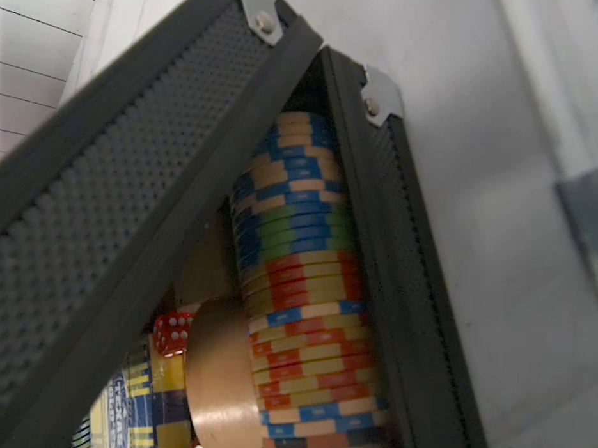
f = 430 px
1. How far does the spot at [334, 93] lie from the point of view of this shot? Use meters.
0.128 m
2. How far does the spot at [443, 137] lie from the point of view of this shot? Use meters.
0.139 m
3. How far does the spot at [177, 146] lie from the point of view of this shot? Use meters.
0.094 m
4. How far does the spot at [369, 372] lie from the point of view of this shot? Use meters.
0.110 m
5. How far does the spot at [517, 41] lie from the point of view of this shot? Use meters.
0.126 m
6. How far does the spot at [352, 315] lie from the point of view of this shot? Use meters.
0.114 m
